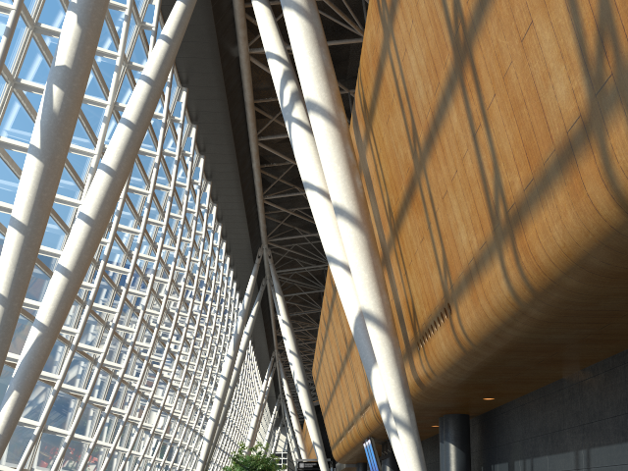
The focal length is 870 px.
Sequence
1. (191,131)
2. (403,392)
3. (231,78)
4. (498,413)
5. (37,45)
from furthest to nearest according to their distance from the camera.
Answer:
(191,131)
(231,78)
(37,45)
(498,413)
(403,392)

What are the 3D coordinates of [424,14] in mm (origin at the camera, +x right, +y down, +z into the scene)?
(1118, -2204, 8914)

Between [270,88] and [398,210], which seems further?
[270,88]

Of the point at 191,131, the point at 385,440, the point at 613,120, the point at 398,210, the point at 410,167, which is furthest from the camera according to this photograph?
the point at 191,131

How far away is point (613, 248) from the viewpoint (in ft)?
19.7

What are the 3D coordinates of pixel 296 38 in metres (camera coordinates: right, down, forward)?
(-0.25, -3.05, 14.05)

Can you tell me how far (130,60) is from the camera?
22641 millimetres

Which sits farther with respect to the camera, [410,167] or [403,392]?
[403,392]

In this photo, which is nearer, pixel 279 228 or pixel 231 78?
pixel 231 78

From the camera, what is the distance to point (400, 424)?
44.7ft

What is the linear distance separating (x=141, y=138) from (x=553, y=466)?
10.4 metres

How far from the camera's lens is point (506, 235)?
7729 mm

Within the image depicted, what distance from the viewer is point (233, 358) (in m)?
45.4

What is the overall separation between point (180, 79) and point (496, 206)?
21.1m

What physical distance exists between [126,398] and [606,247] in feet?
88.9

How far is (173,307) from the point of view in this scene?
35.6 meters

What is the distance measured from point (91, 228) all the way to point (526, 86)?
11.7 metres

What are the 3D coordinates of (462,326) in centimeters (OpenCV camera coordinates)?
(176, 107, 1011)

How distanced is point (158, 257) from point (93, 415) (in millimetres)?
5465

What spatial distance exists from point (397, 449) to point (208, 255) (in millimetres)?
27177

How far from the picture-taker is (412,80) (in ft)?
32.7

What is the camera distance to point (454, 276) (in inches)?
391

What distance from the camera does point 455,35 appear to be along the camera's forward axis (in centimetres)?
803
